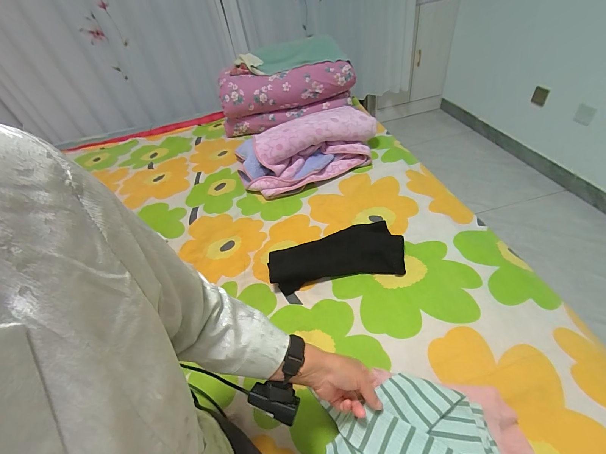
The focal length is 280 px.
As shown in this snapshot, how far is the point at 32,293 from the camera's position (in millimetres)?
154

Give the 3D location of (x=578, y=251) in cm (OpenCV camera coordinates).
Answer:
(124.8, 11.1, 125.6)

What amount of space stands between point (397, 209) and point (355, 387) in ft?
1.956

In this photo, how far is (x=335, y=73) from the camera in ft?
3.921

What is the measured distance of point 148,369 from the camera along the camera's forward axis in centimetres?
20.7

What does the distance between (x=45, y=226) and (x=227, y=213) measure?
84.9cm

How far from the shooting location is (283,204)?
3.221 feet

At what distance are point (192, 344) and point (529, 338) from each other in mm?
629

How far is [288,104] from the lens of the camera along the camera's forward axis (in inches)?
51.61

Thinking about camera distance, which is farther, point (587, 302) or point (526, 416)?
point (587, 302)

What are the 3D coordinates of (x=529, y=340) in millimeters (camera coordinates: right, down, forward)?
(450, 226, 550)

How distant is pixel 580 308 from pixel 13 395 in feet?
5.154

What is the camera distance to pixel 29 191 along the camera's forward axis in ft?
0.516

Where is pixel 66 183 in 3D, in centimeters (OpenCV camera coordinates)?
(-15.0, -2.8, 17.5)

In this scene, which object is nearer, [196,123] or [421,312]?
[421,312]

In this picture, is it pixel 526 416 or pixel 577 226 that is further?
pixel 577 226

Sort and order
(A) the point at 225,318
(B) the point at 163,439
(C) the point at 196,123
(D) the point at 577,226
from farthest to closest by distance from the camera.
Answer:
(C) the point at 196,123 > (D) the point at 577,226 > (A) the point at 225,318 > (B) the point at 163,439

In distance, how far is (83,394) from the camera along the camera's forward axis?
0.537ft

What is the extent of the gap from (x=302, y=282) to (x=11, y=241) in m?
0.608

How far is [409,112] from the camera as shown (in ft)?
7.416

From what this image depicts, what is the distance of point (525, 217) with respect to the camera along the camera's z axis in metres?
1.445

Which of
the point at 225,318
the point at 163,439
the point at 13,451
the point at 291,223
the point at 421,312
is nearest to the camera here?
the point at 13,451

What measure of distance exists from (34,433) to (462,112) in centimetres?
258.3
